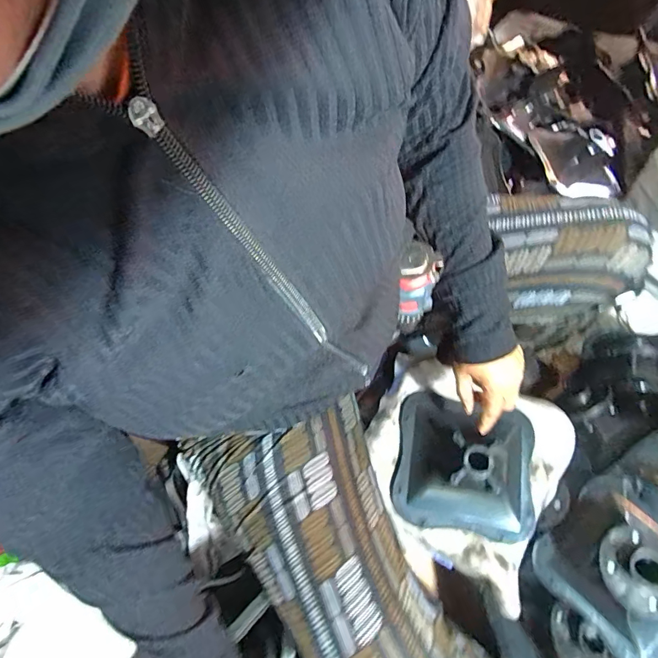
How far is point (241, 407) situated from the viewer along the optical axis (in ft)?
0.902

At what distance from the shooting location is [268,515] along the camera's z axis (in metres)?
0.427

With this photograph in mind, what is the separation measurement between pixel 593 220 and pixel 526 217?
0.066 m

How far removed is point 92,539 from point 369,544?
0.256m

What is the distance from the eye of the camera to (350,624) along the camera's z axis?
37.0 centimetres

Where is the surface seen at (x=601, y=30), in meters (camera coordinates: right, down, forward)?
(0.797, -0.873, 1.181)

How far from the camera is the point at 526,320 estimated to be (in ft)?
1.735

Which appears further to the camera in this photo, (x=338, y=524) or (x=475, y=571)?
(x=475, y=571)

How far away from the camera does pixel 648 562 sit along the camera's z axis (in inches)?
20.25

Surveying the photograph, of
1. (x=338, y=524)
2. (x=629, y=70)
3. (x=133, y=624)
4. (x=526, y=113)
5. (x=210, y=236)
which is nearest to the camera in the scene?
(x=210, y=236)

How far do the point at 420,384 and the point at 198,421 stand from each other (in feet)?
1.376

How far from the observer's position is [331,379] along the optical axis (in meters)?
0.347

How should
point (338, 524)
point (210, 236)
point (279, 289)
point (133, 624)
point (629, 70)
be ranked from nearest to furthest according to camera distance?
point (210, 236)
point (279, 289)
point (133, 624)
point (338, 524)
point (629, 70)

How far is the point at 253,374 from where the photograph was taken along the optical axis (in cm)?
25.2

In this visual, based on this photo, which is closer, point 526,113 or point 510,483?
point 510,483

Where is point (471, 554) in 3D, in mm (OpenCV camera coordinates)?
(188, 297, 532)

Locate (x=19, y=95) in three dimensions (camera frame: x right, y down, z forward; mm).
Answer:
(-67, -51, 88)

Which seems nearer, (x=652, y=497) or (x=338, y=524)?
(x=338, y=524)

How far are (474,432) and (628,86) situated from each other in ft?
3.597

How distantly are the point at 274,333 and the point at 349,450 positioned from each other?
0.994ft

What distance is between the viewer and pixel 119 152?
0.475ft

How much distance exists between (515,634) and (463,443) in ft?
1.046

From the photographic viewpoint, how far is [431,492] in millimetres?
522
